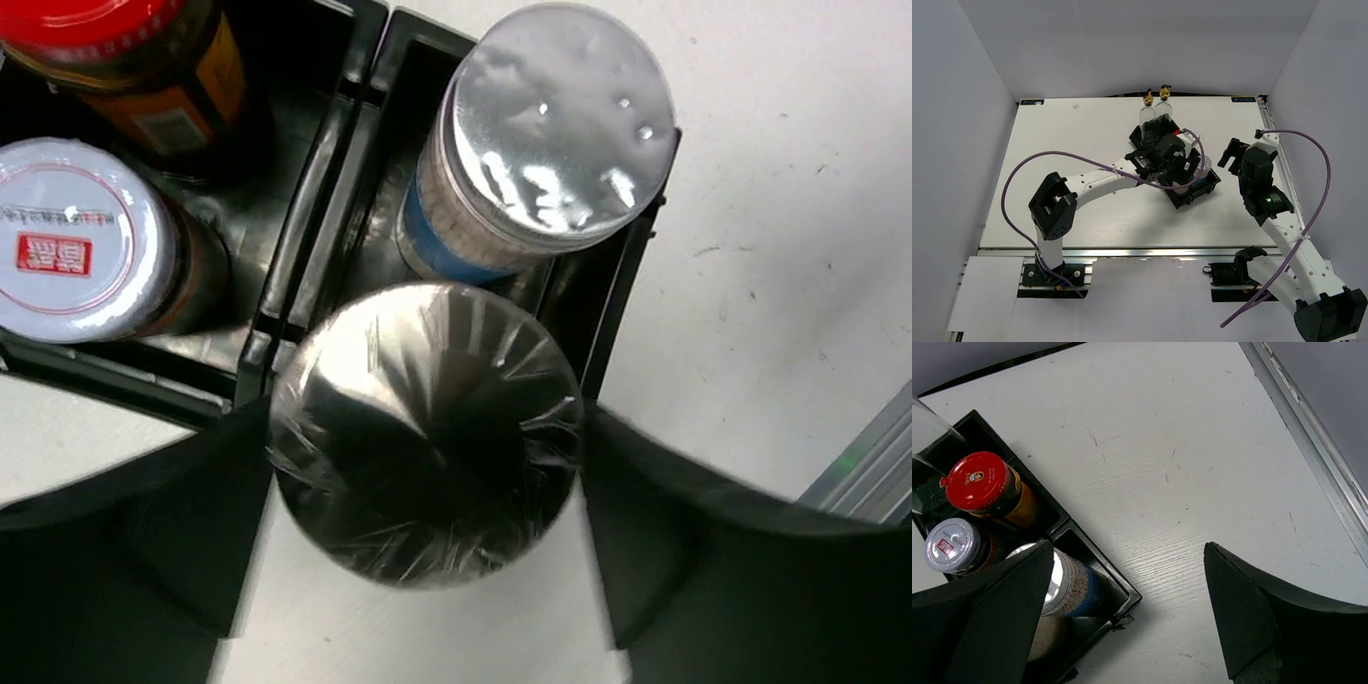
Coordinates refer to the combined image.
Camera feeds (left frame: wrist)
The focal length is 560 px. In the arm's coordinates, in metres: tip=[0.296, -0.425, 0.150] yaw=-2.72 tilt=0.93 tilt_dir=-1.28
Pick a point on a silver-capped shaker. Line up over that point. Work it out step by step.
Silver-capped shaker: at (425, 428)
Spot straight below the gripper: (425, 410)
Error right in the image ~ -0.004 m
Error up in the image ~ 0.000 m
Image right, in the arm's axes = (cos(yaw), sin(yaw)) = (cos(-2.72), sin(-2.72)) = (-0.912, -0.409)
Image up, in the arm's axes = (-sin(yaw), cos(yaw)) = (0.409, -0.912)
Move = error right * image right + error up * image up = -0.004 * (-0.912, -0.409) + 0.000 * (0.409, -0.912) = (0.004, 0.002) m
Target = tip + move = (0.296, -0.425) + (0.004, 0.002) = (0.300, -0.423) m
Distance to move = sqrt(0.004**2 + 0.002**2) = 0.004 m
Lined up to begin with (within 0.02 m)? 0.004 < 0.02, so yes
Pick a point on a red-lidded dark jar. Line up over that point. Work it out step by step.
Red-lidded dark jar: at (114, 36)
Spot straight below the gripper: (425, 410)
Error right in the image ~ -0.078 m
Error up in the image ~ 0.093 m
Image right, in the arm's axes = (cos(yaw), sin(yaw)) = (cos(-2.72), sin(-2.72)) = (-0.912, -0.409)
Image up, in the arm's axes = (-sin(yaw), cos(yaw)) = (0.409, -0.912)
Move = error right * image right + error up * image up = -0.078 * (-0.912, -0.409) + 0.093 * (0.409, -0.912) = (0.109, -0.053) m
Target = tip + move = (0.296, -0.425) + (0.109, -0.053) = (0.405, -0.478) m
Distance to move = sqrt(0.109**2 + (-0.053)**2) = 0.121 m
Lined up to begin with (within 0.02 m)? 0.121 >= 0.02, so no
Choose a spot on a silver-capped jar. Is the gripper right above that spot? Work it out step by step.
Silver-capped jar: at (78, 235)
Spot straight below the gripper: (425, 410)
Error right in the image ~ -0.101 m
Error up in the image ~ 0.051 m
Image right, in the arm's axes = (cos(yaw), sin(yaw)) = (cos(-2.72), sin(-2.72)) = (-0.912, -0.409)
Image up, in the arm's axes = (-sin(yaw), cos(yaw)) = (0.409, -0.912)
Move = error right * image right + error up * image up = -0.101 * (-0.912, -0.409) + 0.051 * (0.409, -0.912) = (0.113, -0.005) m
Target = tip + move = (0.296, -0.425) + (0.113, -0.005) = (0.409, -0.430) m
Distance to move = sqrt(0.113**2 + (-0.005)**2) = 0.113 m
Lined up (within 0.02 m)? 0.113 >= 0.02, so no
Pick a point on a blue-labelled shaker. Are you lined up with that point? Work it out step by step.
Blue-labelled shaker: at (549, 129)
Spot straight below the gripper: (425, 410)
Error right in the image ~ 0.026 m
Error up in the image ~ 0.068 m
Image right, in the arm's axes = (cos(yaw), sin(yaw)) = (cos(-2.72), sin(-2.72)) = (-0.912, -0.409)
Image up, in the arm's axes = (-sin(yaw), cos(yaw)) = (0.409, -0.912)
Move = error right * image right + error up * image up = 0.026 * (-0.912, -0.409) + 0.068 * (0.409, -0.912) = (0.004, -0.073) m
Target = tip + move = (0.296, -0.425) + (0.004, -0.073) = (0.300, -0.498) m
Distance to move = sqrt(0.004**2 + (-0.073)**2) = 0.073 m
Lined up (within 0.02 m)? 0.073 >= 0.02, so no
